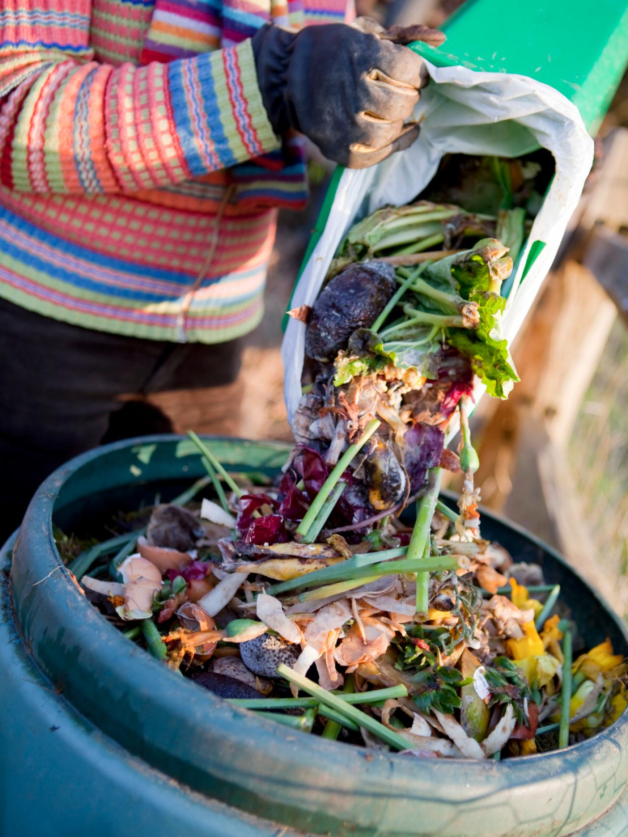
The distance from the camera to the white plastic bag liner is 0.951 m.
Seen from the camera, of the green stem seen at column 312, row 701 and the spot at pixel column 425, row 293 the further one is the spot at pixel column 425, row 293.
The distance from the camera to the shriveled fruit skin seen at column 348, row 307 is 0.861 m.
From the viewpoint of this photo, the lettuce leaf seen at column 487, row 345 is 0.822 m away.
The green leafy scrap seen at column 386, row 355 sits 0.832 m from the camera.
